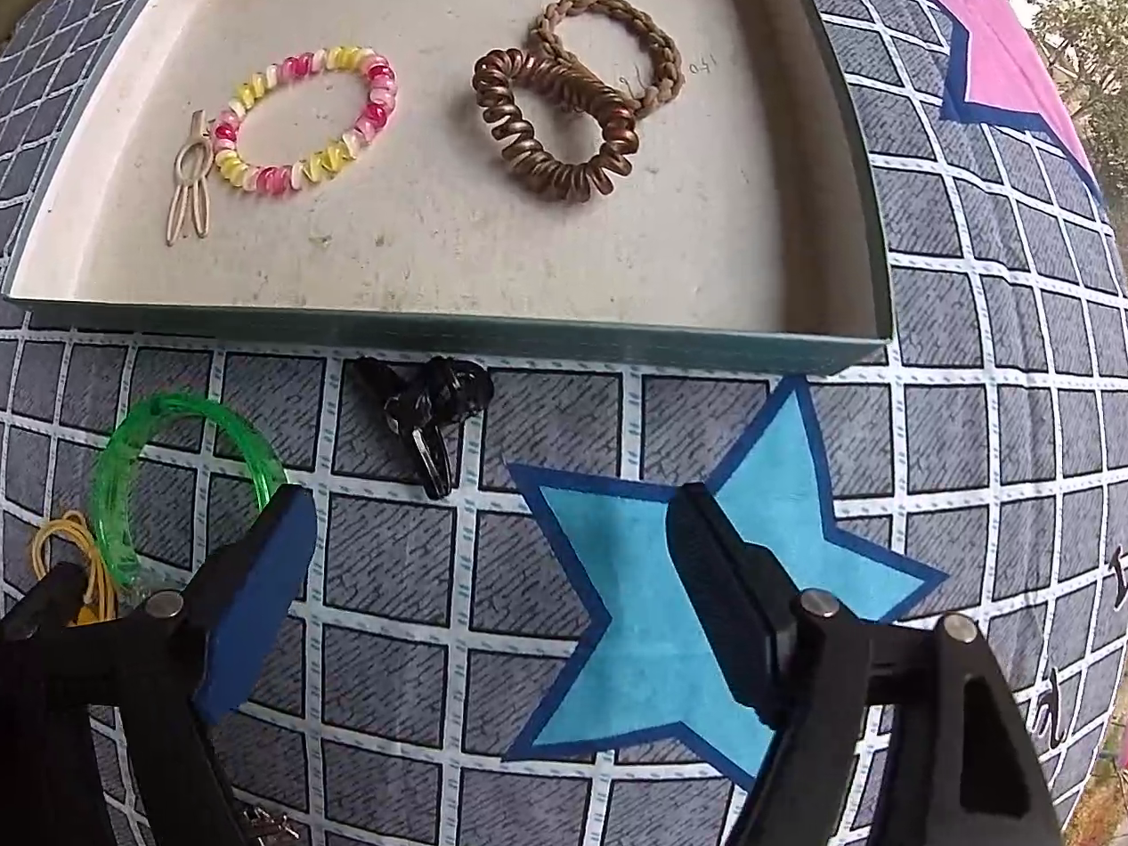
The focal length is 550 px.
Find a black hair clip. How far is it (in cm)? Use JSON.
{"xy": [429, 423], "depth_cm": 13.6}
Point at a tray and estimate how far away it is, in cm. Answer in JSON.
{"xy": [414, 333], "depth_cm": 13.1}
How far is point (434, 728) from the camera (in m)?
0.126
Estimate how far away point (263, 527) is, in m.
0.090
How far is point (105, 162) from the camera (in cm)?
19.1
